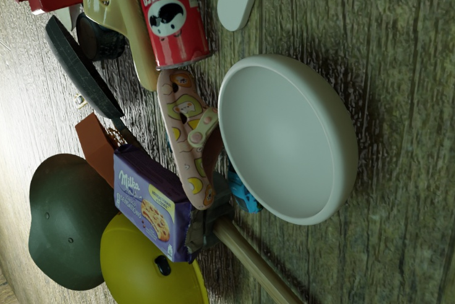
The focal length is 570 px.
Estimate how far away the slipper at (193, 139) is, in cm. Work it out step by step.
Edges: (170, 69), (209, 207)
Physical size across the line of sight ≈ 18.5 cm
Size in the image = sqrt((209 - 170)^2 + (207 - 69)^2) = 143 px
Depth = focal length * physical size / size in the image = 570 * 18.5 / 143 = 73.7 cm
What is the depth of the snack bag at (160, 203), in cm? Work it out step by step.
Edges: (114, 173), (196, 255)
Physical size across the line of sight ≈ 16.5 cm
Size in the image = sqrt((196 - 114)^2 + (255 - 173)^2) = 116 px
Depth = focal length * physical size / size in the image = 570 * 16.5 / 116 = 81.1 cm
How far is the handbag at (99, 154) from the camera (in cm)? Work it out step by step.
Edges: (93, 112), (112, 187)
Physical size across the line of sight ≈ 13.3 cm
Size in the image = sqrt((112 - 93)^2 + (187 - 112)^2) = 77 px
Depth = focal length * physical size / size in the image = 570 * 13.3 / 77 = 98.5 cm
